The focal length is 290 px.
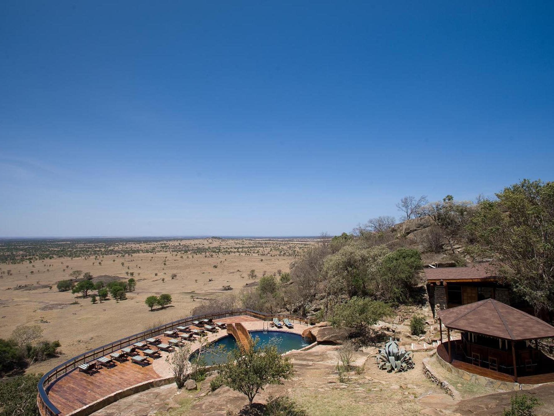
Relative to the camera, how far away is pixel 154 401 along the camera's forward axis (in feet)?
51.1

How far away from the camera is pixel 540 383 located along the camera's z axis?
12.7m

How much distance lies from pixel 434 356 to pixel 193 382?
1395 centimetres

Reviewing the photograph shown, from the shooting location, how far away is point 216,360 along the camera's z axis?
2177 centimetres

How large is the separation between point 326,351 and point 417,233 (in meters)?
26.3

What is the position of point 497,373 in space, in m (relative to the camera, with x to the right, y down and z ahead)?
(10.01, 7.53, 13.38)

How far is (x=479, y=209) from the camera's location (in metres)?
33.7

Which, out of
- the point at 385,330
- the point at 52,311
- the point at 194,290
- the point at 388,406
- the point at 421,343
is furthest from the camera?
the point at 194,290

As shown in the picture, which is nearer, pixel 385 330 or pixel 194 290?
pixel 385 330

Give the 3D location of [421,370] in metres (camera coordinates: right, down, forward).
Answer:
(7.71, 8.73, 15.71)

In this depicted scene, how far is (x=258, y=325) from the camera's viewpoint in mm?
28796

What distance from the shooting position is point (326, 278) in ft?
116

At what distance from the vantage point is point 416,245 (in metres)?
38.9

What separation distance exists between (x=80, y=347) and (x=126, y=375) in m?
15.0

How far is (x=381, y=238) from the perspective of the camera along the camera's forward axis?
45.4 meters

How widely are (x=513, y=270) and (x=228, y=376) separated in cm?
1802

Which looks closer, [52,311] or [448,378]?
[448,378]

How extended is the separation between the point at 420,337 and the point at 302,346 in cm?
920

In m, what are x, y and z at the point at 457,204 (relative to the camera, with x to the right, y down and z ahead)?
(24.46, -0.40, 39.89)

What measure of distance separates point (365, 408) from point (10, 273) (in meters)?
97.3

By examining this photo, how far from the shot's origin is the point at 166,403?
15.2 meters

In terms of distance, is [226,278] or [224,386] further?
[226,278]

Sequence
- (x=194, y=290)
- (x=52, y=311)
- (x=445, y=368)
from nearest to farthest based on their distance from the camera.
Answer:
(x=445, y=368) → (x=52, y=311) → (x=194, y=290)
